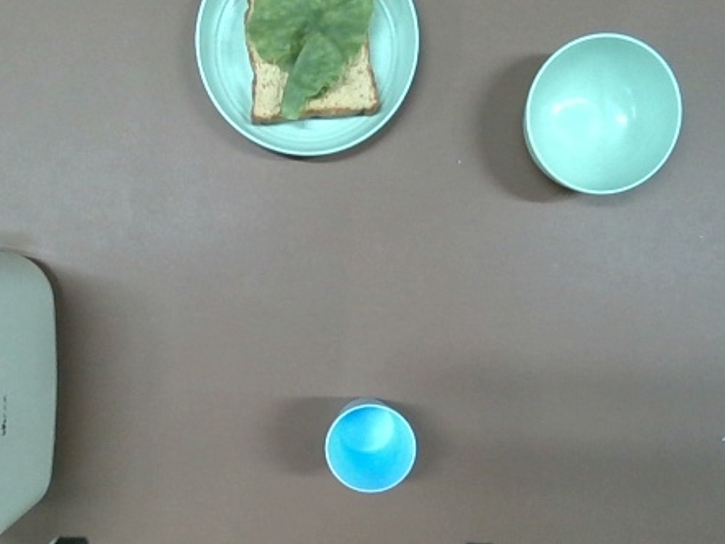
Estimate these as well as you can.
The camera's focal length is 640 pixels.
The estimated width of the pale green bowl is thirteen centimetres.
